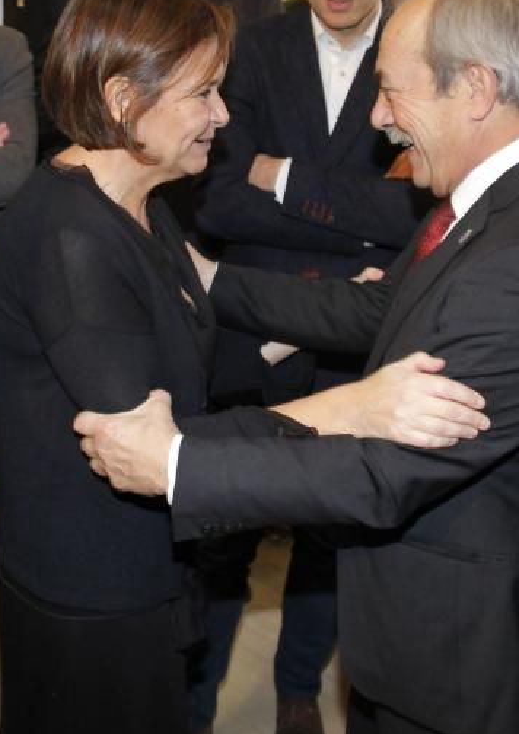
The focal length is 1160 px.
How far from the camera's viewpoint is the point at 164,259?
196cm

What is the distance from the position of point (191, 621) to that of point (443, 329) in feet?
2.49

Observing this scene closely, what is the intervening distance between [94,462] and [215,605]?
136 cm

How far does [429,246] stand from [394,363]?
359 mm

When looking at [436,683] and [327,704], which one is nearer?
[436,683]

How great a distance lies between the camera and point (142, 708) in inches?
81.7

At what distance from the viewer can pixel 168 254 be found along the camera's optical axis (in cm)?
205

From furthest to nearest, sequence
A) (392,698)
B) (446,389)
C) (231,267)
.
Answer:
(231,267) > (392,698) > (446,389)

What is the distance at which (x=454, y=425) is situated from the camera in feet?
5.63

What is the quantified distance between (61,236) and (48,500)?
46 centimetres

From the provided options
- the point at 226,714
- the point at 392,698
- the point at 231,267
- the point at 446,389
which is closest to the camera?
the point at 446,389

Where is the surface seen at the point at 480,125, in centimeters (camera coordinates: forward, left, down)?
(182, -35, -38)

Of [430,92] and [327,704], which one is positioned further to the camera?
[327,704]

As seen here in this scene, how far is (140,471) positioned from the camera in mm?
1812

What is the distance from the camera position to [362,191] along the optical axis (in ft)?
9.27

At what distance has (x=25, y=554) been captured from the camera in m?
2.02

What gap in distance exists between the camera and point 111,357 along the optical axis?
1.77m

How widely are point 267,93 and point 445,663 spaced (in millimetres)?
1595

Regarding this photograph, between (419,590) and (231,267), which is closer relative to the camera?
(419,590)

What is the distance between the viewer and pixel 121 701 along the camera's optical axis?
2058 millimetres

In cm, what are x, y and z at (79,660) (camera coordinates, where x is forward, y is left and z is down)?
(203, 31, 51)

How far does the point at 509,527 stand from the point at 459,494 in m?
0.09

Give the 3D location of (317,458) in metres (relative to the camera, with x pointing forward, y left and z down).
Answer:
(1.81, -0.09, 0.14)
